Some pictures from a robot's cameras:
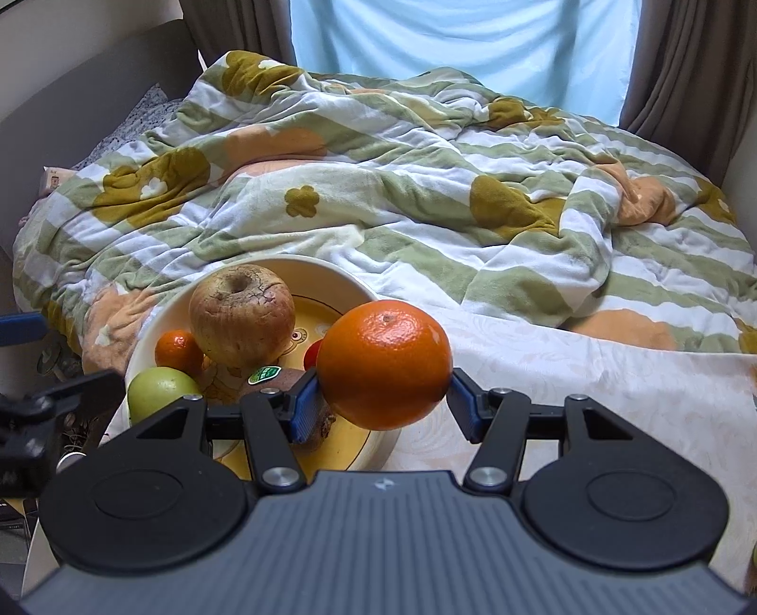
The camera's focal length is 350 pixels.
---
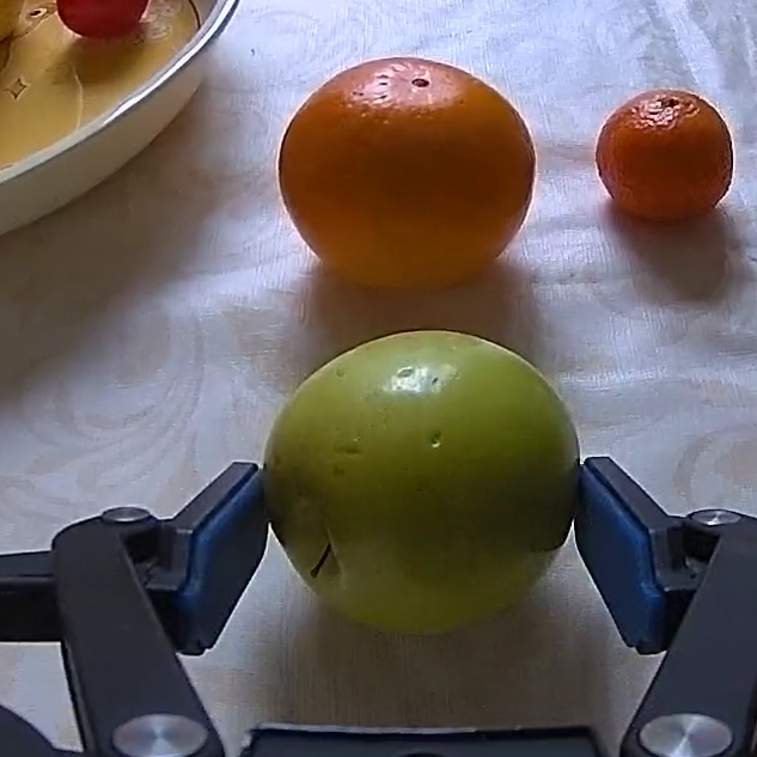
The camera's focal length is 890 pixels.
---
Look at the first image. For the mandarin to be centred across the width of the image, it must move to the right.
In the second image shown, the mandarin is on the right.
